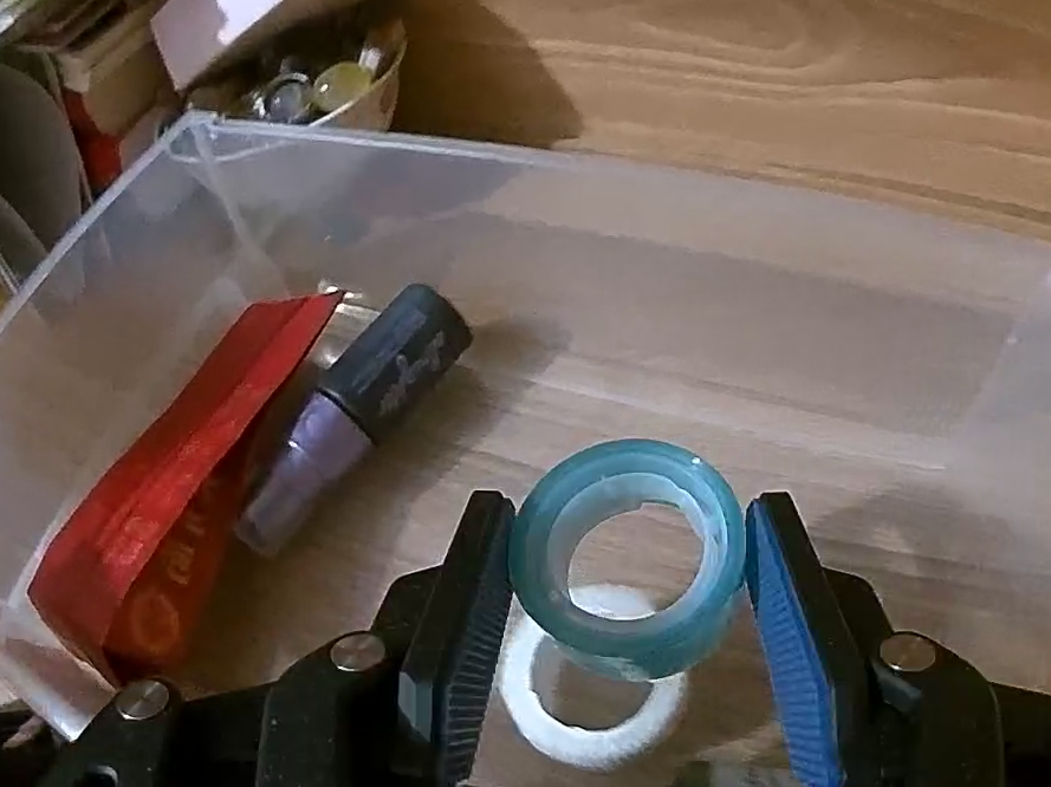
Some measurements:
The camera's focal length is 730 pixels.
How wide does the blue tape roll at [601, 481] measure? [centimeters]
3.9 cm

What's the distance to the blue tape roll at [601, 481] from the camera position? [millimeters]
125 mm

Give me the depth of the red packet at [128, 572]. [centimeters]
14.2 cm

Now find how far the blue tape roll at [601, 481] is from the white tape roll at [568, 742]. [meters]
0.056 m

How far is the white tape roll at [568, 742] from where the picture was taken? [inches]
5.1 in

